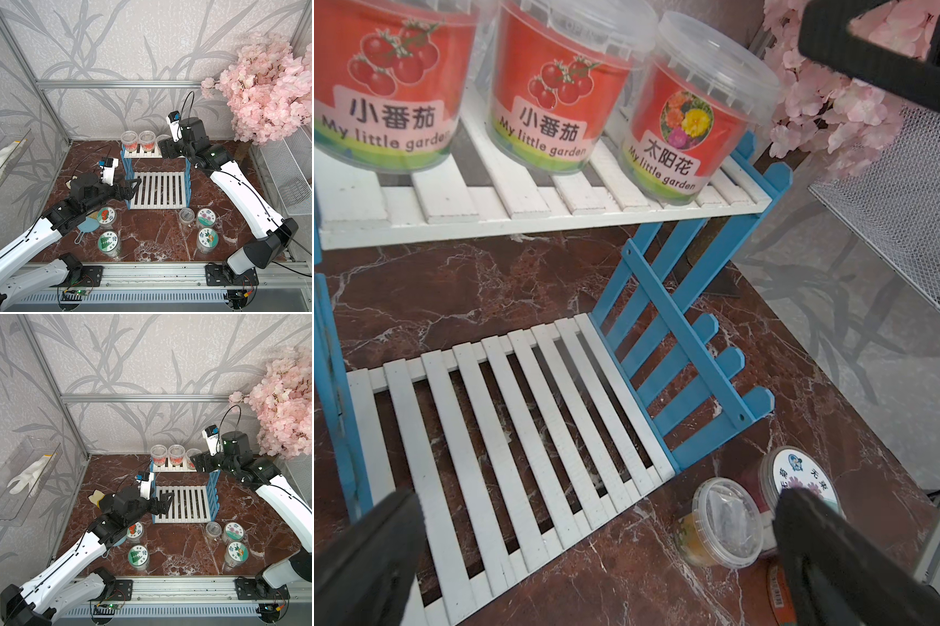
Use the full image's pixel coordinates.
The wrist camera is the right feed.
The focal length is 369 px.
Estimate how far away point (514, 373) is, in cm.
41.0
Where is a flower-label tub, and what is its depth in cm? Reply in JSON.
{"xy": [692, 108], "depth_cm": 17.7}
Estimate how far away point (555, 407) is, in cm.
39.2
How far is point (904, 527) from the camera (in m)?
0.505
